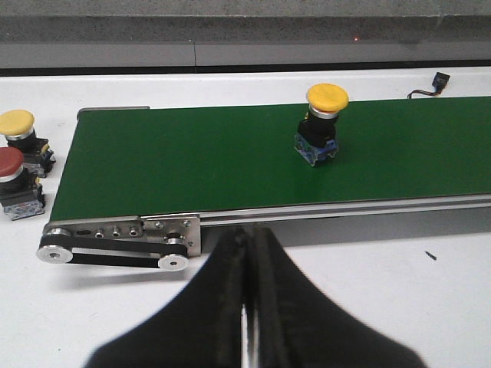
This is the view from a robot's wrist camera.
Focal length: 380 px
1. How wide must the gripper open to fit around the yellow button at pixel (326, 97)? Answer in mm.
37 millimeters wide.
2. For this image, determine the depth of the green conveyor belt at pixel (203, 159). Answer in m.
Its depth is about 0.382 meters.
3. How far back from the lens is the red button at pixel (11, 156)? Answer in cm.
Depth: 36.5 centimeters.
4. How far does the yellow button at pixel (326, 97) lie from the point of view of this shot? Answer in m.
0.337 meters.
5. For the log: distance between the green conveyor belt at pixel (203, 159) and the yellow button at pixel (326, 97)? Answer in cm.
I'd say 13.5 centimeters.
